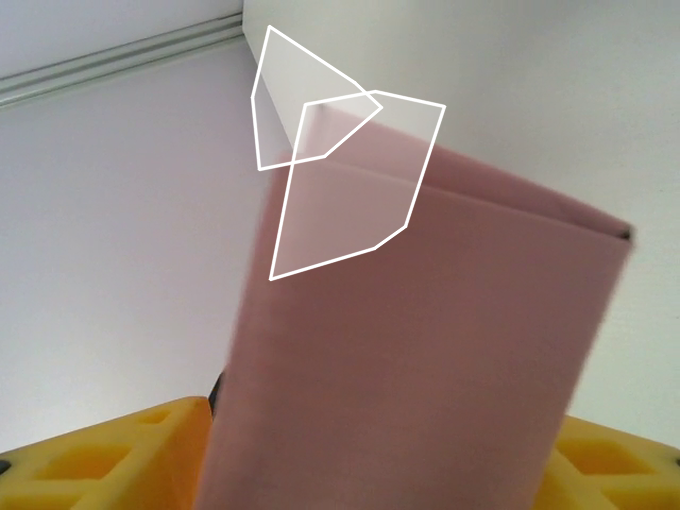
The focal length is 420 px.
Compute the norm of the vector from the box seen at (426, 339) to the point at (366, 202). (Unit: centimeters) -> 2.0
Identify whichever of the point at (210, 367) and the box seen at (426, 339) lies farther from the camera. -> point at (210, 367)
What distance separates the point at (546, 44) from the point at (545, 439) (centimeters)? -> 19.8
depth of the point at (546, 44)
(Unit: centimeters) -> 19.5
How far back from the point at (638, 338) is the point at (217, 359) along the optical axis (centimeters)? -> 55.0
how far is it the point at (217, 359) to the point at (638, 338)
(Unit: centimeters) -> 68.6
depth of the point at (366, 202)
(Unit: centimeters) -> 5.3
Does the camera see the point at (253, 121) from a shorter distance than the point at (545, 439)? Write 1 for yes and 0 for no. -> 0
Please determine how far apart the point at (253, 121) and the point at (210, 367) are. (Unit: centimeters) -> 46.0
